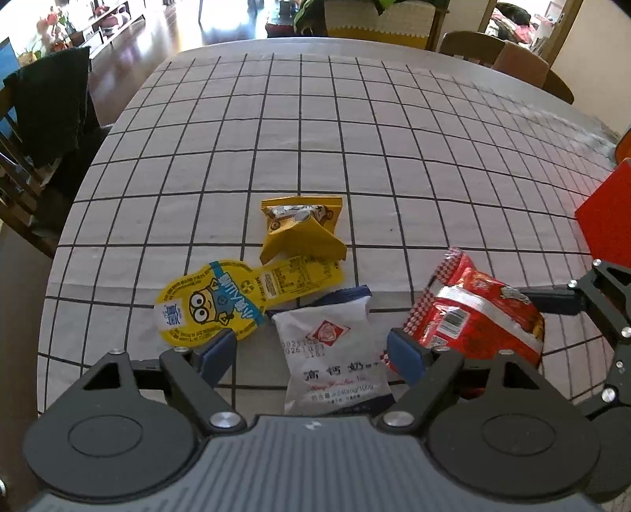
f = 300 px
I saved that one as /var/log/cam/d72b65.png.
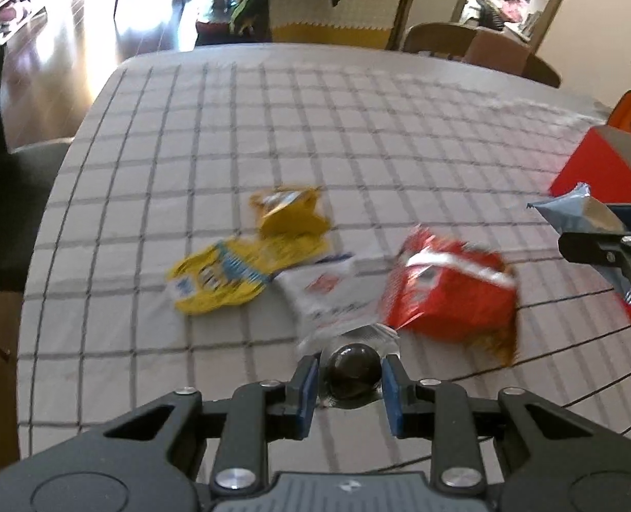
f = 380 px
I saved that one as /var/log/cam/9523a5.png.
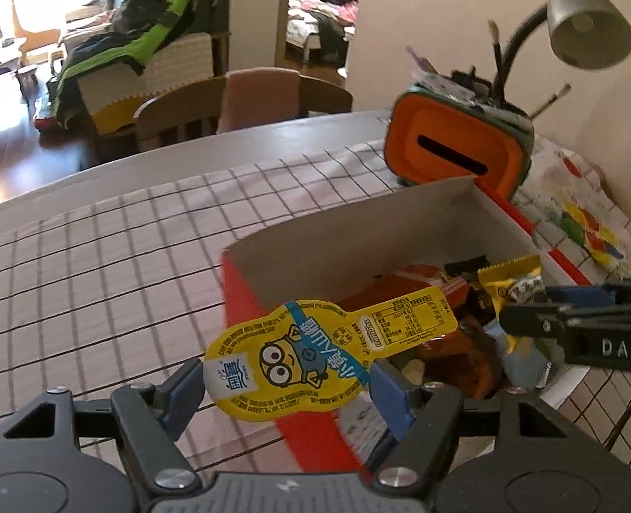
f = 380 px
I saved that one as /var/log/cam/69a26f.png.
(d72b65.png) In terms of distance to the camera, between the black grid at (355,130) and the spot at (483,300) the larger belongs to the black grid at (355,130).
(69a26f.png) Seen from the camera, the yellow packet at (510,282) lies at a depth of 20.7cm.
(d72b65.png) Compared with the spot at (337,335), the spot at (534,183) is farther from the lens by 10.5cm.
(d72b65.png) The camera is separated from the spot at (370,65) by 33.9cm.
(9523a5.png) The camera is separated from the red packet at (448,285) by 26.0cm.
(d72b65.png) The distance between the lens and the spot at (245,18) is 222.9cm.
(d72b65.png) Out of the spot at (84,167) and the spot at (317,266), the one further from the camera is the spot at (84,167).
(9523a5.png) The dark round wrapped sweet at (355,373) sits 14.6cm from the camera.
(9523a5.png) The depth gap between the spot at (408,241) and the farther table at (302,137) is 7.7cm.
